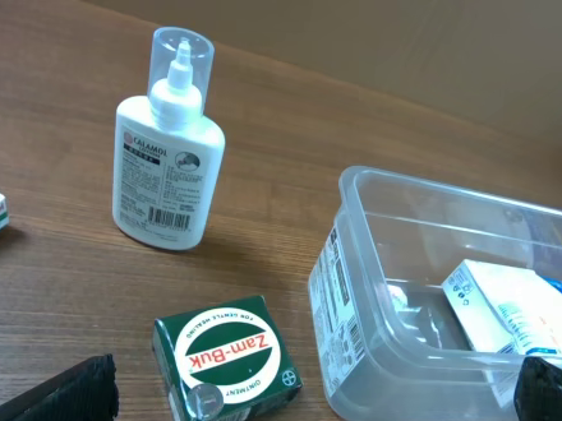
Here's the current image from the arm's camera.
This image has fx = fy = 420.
In the real world, how wide is the bottle? Report lengths in m.
=> 0.061 metres
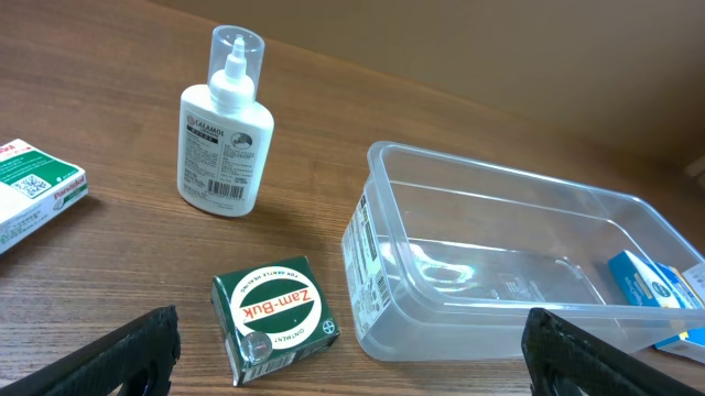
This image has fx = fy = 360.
In the real world, how wide is the box near <280, 328>? Report lengths in m.
=> 0.063 metres
